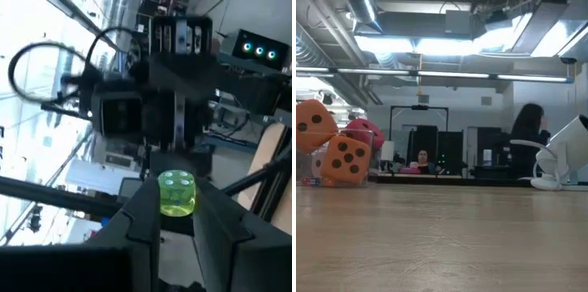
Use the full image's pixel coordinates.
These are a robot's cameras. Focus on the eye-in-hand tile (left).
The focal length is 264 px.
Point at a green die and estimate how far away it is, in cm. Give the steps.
Position in the image: (177, 195)
Opposite edges: (176, 169), (176, 217)
Size in the image = 217 - 169 = 48 px
Actual size ≈ 1.9 cm
Depth = focal length × actual size / size in the image = 264 × 1.9 / 48 = 10.4 cm
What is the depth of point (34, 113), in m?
4.08
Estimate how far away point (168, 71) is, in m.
0.22
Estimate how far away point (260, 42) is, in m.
2.31
